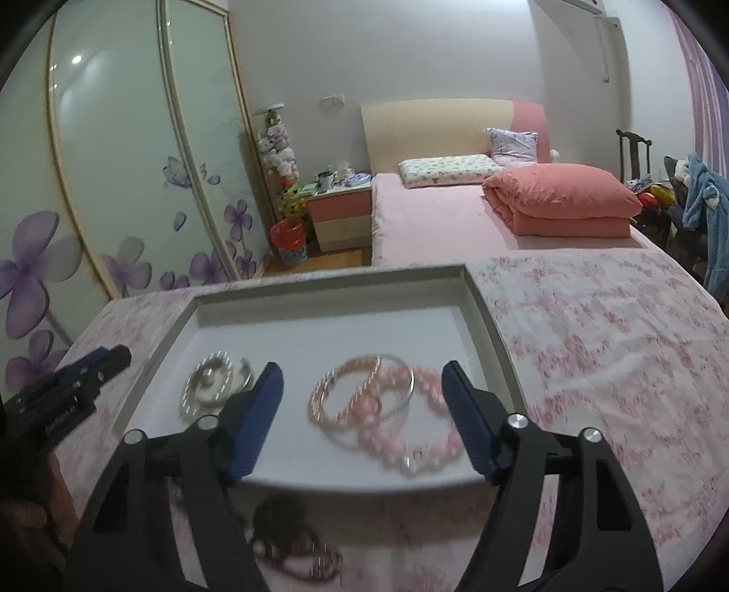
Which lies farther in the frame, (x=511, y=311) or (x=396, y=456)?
(x=511, y=311)

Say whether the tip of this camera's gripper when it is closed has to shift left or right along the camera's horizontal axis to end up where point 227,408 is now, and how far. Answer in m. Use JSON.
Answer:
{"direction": "left", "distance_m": 0.046}

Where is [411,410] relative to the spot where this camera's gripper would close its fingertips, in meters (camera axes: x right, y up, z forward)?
(0.033, -0.044, 0.057)

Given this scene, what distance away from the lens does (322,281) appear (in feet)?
0.957

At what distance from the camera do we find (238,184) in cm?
169.0

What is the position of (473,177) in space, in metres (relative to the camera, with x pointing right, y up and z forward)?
(0.671, 0.732, 1.507)

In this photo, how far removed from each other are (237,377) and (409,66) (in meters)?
2.197

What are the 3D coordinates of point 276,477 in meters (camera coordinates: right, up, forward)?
(-0.059, -0.123, 0.156)

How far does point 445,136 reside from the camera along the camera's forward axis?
173.2cm

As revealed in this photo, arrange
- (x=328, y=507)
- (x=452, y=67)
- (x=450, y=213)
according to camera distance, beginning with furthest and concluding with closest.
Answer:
(x=452, y=67)
(x=450, y=213)
(x=328, y=507)

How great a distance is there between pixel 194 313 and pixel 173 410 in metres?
0.133

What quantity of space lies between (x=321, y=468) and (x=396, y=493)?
6.1 centimetres

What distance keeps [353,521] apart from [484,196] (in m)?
1.544

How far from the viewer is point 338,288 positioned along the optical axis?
0.953 ft

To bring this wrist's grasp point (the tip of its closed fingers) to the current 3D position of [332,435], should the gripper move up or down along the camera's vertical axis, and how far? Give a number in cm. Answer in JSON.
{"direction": "down", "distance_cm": 6.1}

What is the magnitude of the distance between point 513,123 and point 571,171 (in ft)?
3.528

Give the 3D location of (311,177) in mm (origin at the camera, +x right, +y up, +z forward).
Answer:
(-403, 944, 2041)

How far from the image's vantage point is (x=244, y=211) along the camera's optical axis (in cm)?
177.7

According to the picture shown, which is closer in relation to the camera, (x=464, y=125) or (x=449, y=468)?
(x=449, y=468)

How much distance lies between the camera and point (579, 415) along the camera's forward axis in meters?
0.146

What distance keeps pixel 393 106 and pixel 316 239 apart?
1166 millimetres

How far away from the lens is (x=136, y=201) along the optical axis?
2.800ft

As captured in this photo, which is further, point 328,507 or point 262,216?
point 262,216

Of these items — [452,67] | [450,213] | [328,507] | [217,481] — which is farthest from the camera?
[452,67]

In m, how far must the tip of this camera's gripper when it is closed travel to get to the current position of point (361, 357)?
0.107

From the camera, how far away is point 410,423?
0.179 metres

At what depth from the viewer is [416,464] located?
149 mm
